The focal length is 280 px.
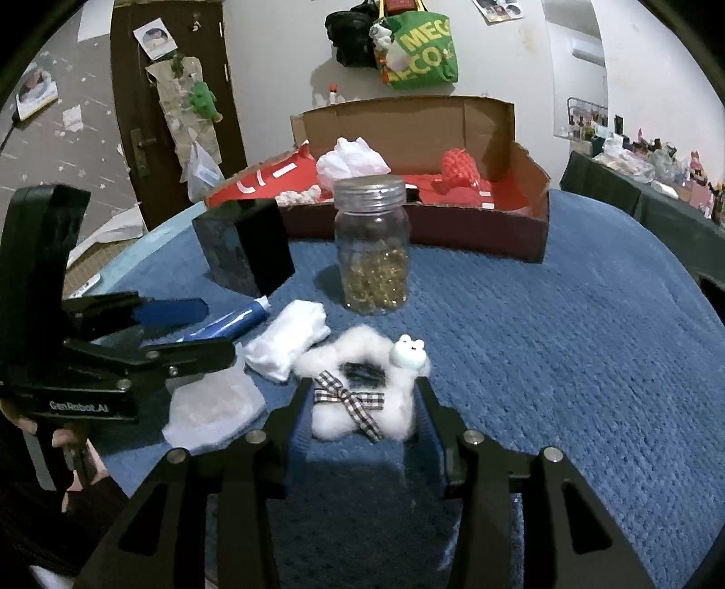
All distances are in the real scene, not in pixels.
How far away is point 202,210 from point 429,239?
0.529 metres

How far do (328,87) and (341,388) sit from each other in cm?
150.5

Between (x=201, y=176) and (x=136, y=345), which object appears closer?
(x=136, y=345)

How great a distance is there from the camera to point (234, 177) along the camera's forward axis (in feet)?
1.008

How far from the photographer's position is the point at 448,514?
0.255 ft

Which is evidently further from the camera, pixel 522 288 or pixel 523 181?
pixel 523 181

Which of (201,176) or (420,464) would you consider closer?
(420,464)

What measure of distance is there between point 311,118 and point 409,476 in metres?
0.522

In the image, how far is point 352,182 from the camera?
0.447ft

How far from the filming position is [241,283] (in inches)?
7.76

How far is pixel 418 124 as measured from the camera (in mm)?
352

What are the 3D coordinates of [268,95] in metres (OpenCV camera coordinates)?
(-0.537, -1.238, 1.141)

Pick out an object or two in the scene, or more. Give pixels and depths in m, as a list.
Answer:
- fluffy white scrunchie (358, 408): 0.103 m

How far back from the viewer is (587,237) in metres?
0.223

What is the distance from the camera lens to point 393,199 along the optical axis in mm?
131

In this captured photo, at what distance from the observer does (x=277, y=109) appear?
1.191m

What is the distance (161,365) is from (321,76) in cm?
152.1

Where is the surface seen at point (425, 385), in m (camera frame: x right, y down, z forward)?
(0.024, 0.028, 0.105)
